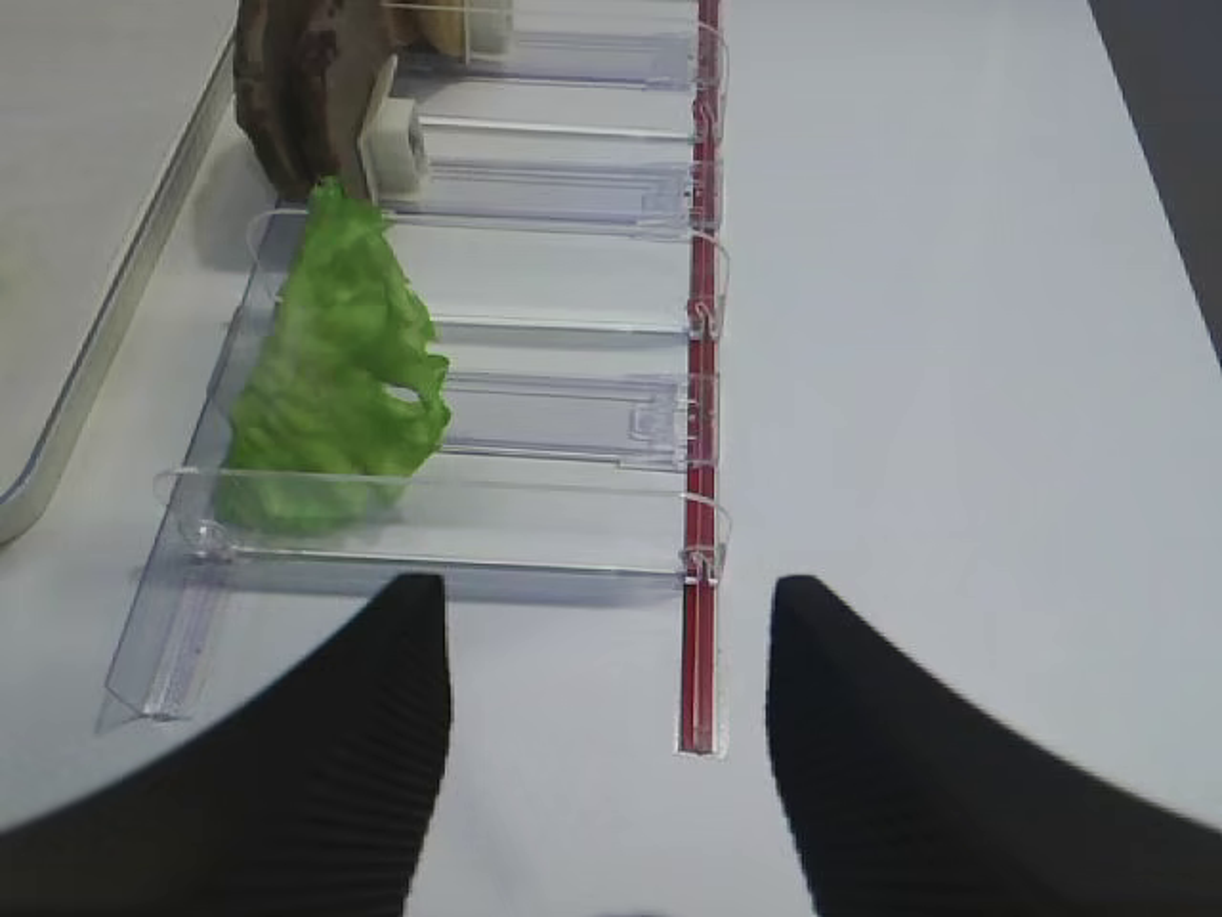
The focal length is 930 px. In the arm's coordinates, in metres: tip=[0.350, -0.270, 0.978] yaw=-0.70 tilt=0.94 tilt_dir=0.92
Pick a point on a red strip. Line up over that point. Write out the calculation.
Red strip: at (697, 717)
Spot straight below the gripper: (647, 841)
Error right in the image ≈ 0.016 m
Error up in the image ≈ 0.036 m
Image right, in the arm's axes = (cos(yaw), sin(yaw)) = (cos(-0.70), sin(-0.70)) = (0.765, -0.644)
Image up, in the arm's axes = (-sin(yaw), cos(yaw)) = (0.644, 0.765)
Move = error right × image right + error up × image up = 0.016 × (0.765, -0.644) + 0.036 × (0.644, 0.765) = (0.035, 0.017) m
New position = tip + move = (0.350, -0.270) + (0.035, 0.017) = (0.385, -0.253) m
Distance to move = √(0.035² + 0.017²) = 0.039 m
Lined up before moving (within 0.02 m)? 0.039 ≥ 0.02, so no
